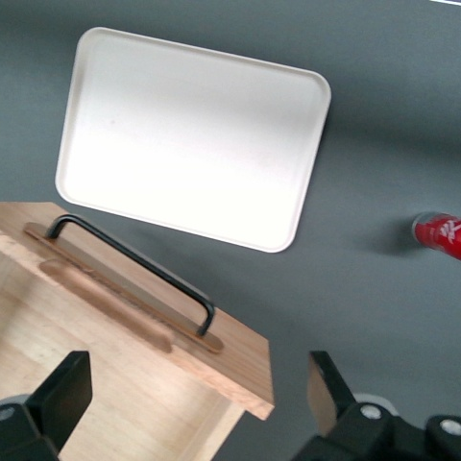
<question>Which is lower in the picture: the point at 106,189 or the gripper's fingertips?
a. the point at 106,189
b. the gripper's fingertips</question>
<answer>b. the gripper's fingertips</answer>
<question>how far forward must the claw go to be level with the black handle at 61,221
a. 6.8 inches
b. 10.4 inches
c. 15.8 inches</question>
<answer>a. 6.8 inches</answer>
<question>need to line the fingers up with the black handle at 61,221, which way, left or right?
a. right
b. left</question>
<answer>b. left</answer>
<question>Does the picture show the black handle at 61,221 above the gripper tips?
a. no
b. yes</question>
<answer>b. yes</answer>
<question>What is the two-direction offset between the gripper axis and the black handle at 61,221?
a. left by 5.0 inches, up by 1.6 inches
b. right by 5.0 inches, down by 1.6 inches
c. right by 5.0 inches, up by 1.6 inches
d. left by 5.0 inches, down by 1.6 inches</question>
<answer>a. left by 5.0 inches, up by 1.6 inches</answer>
